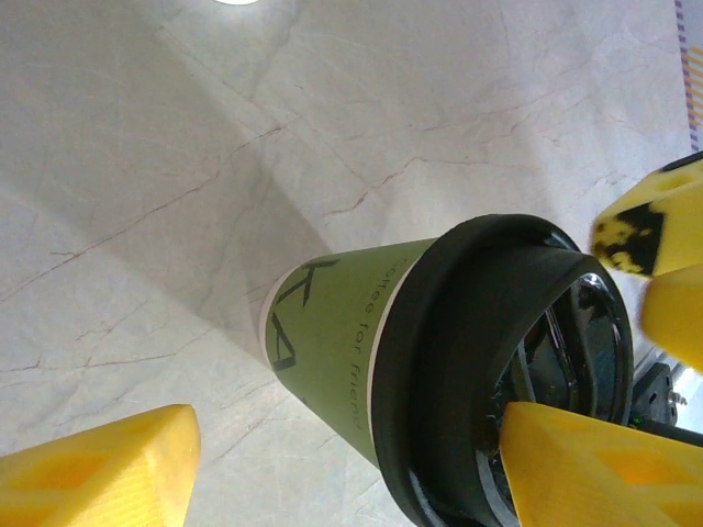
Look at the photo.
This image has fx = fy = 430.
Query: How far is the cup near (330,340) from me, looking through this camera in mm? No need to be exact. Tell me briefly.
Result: Depth: 123 mm.
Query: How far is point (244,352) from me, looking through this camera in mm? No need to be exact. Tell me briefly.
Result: Depth: 186 mm.
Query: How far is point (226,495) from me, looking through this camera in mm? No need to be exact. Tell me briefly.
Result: Depth: 183 mm.
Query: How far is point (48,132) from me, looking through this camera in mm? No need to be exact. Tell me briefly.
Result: Depth: 145 mm.
